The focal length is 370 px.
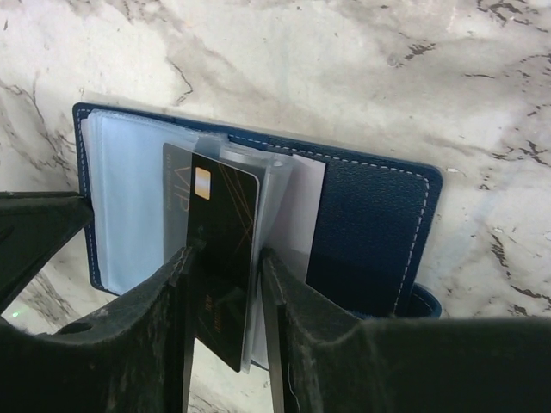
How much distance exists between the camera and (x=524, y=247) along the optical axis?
11.4 centimetres

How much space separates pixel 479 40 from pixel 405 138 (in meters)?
0.031

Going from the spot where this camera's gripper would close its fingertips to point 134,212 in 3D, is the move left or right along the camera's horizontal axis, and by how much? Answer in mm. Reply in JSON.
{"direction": "left", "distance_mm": 48}

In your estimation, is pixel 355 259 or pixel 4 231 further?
pixel 4 231

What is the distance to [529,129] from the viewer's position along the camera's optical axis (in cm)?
10.5

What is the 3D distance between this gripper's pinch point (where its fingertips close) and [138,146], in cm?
6.2

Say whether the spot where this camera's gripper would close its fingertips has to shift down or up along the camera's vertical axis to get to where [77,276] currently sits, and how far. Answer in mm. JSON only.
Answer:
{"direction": "down", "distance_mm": 25}

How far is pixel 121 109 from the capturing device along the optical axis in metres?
0.168

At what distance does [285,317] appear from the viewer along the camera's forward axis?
0.085 metres

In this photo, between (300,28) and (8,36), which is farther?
(8,36)

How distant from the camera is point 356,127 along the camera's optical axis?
0.409 ft

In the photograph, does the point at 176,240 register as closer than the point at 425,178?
No

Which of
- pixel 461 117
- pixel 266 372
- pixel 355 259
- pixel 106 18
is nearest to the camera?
pixel 461 117

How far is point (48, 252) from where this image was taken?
0.174 m

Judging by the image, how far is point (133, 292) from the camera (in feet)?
0.311

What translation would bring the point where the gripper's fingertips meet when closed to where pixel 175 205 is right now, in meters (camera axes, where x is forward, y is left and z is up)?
(0.005, 0.023, 0.020)

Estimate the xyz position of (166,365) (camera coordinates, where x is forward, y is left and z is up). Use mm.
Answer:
(92, 28, -40)

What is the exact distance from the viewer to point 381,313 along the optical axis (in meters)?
0.136

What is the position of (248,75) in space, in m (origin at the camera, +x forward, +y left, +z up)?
(0.136, 0.010, 0.048)

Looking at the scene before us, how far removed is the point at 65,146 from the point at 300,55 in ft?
0.465

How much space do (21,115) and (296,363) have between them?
0.222m

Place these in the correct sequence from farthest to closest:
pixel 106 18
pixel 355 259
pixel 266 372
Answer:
pixel 266 372 → pixel 106 18 → pixel 355 259

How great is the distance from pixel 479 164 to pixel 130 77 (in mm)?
139

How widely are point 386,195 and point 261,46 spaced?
66mm

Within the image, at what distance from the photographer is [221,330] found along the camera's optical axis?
0.151 meters

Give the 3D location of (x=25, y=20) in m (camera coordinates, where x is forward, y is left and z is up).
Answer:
(0.179, 0.128, 0.096)

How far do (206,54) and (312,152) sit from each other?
0.184ft
